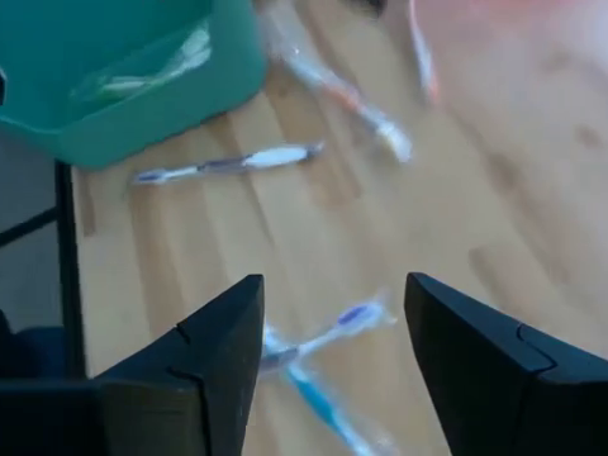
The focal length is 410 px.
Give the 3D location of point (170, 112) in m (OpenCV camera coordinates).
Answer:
(-0.128, -0.111, 0.393)

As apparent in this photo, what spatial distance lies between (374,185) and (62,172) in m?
0.346

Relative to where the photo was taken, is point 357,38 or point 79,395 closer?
point 79,395

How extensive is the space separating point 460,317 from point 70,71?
1.785 ft

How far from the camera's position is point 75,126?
36.2cm

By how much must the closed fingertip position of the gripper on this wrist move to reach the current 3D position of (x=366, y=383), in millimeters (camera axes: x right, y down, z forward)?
(32, 89, 174)

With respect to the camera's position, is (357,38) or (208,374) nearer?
(208,374)

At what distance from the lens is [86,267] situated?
1.280 feet

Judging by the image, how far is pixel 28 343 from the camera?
1.225 feet

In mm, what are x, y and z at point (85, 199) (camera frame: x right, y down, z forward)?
(-228, -30, 428)

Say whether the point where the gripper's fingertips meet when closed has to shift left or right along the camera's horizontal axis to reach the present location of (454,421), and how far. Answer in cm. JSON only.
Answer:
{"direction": "right", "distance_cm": 1.9}

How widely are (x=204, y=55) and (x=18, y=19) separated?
232 millimetres

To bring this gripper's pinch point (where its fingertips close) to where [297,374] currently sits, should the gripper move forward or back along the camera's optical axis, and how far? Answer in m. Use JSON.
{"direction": "forward", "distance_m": 0.188}

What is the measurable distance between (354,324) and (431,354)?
0.214 m

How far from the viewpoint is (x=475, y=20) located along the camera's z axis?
389mm

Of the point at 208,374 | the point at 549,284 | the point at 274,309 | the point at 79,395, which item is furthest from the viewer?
the point at 274,309

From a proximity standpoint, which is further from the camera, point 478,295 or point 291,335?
point 291,335

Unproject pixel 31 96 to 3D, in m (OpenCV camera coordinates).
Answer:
(-0.296, -0.142, 0.441)

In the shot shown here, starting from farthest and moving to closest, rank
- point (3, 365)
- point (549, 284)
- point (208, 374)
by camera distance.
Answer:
point (3, 365) > point (549, 284) > point (208, 374)

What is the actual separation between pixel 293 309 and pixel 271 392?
2.41 inches

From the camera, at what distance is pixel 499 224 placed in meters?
0.304

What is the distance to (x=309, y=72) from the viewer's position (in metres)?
0.411

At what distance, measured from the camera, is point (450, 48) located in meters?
0.384

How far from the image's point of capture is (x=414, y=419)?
0.874ft

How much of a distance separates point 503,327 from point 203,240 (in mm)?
319

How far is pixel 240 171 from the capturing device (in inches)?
15.32

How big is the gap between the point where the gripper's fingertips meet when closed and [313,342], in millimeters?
206
